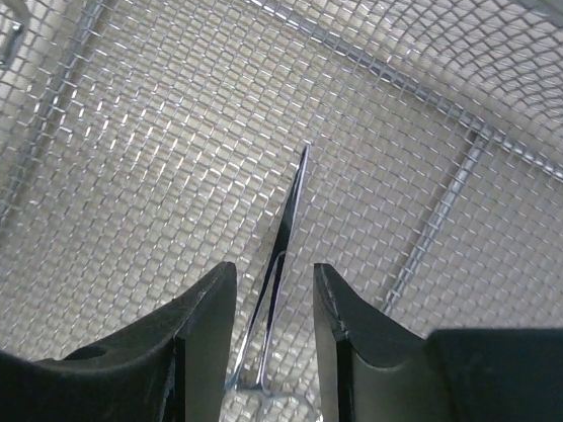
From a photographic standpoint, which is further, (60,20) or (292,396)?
(292,396)

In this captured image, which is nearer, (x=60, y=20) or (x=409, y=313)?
(x=60, y=20)

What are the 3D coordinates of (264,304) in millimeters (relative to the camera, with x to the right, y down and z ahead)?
(-7, 38, 178)

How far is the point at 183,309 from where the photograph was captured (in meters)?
0.099

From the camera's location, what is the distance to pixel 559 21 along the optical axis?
0.561 feet

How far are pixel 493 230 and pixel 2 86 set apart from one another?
18.9 centimetres

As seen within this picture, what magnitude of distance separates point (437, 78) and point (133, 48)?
0.117m

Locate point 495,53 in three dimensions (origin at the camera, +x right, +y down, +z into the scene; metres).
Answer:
(0.084, -0.062, 0.171)

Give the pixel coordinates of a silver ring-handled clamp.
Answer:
(285, 230)

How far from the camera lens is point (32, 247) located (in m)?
0.171

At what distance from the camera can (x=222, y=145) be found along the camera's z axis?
170 mm

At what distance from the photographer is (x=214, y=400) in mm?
108

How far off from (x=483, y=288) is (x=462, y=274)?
12 millimetres

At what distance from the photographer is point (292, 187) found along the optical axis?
0.174 meters

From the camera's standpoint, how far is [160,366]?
2.58 inches

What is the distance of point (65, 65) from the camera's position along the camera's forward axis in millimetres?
164

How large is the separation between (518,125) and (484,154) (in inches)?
0.71
